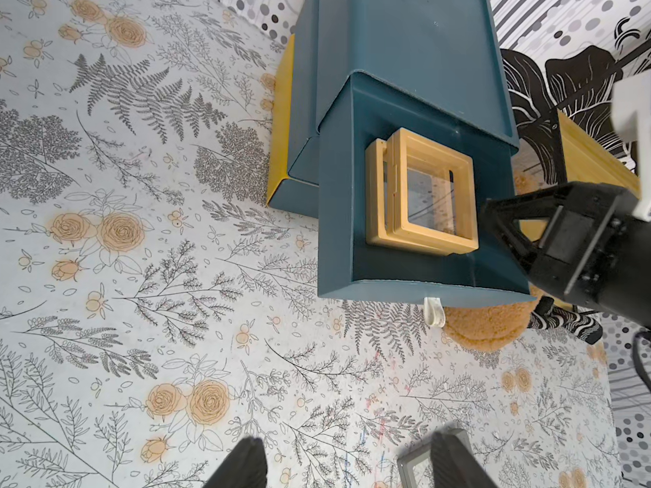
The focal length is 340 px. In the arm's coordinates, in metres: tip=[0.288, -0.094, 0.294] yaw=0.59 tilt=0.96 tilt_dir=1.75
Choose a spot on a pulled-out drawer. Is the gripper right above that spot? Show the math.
Pulled-out drawer: at (339, 247)
Spot straight below the gripper: (199, 415)
Gap right in the image ≈ 0.055 m
Gap up in the image ≈ 0.107 m
Image right, in the arm's axes = (cos(yaw), sin(yaw)) = (cos(0.59), sin(0.59)) = (0.831, 0.556)
Image up, in the arm's axes = (-sin(yaw), cos(yaw)) = (-0.556, 0.831)
Move = gap right × image right + gap up × image up = 0.055 × (0.831, 0.556) + 0.107 × (-0.556, 0.831) = (-0.014, 0.119) m
Goal = tip + move = (0.288, -0.094) + (-0.014, 0.119) = (0.274, 0.025) m
Distance to move = √((-0.014)² + 0.119²) = 0.120 m
Lined up (within 0.02 m)? 0.120 ≥ 0.02, so no
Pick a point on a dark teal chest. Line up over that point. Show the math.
Dark teal chest: at (407, 35)
Spot straight below the gripper: (199, 415)
Gap right in the image ≈ 0.102 m
Gap up in the image ≈ 0.292 m
Image right, in the arm's axes = (cos(yaw), sin(yaw)) = (cos(0.59), sin(0.59)) = (0.831, 0.556)
Image up, in the arm's axes = (-sin(yaw), cos(yaw)) = (-0.556, 0.831)
Move = gap right × image right + gap up × image up = 0.102 × (0.831, 0.556) + 0.292 × (-0.556, 0.831) = (-0.078, 0.299) m
Goal = tip + move = (0.288, -0.094) + (-0.078, 0.299) = (0.210, 0.205) m
Distance to move = √((-0.078)² + 0.299²) = 0.309 m
Lined up to begin with (within 0.02 m)? 0.309 ≥ 0.02, so no
